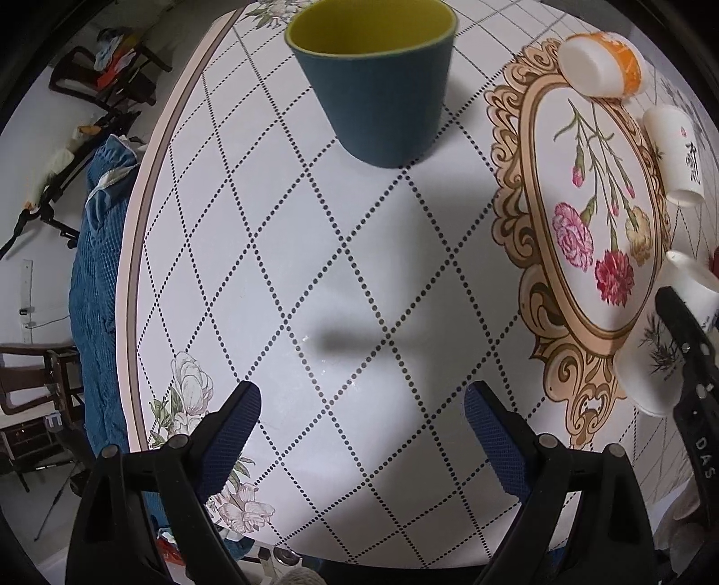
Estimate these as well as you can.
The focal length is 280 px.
Camera distance of the spot at (x=567, y=308)? Answer: 15.1 cm
Can you tell if the spot at (x=245, y=121) is closer to the camera than the spot at (x=445, y=78)? Answer: no
Is it more than 40 cm from the camera to the spot at (x=482, y=265)? Answer: no
I'd like the distance from the camera to the spot at (x=485, y=488). Answer: 15.9 cm
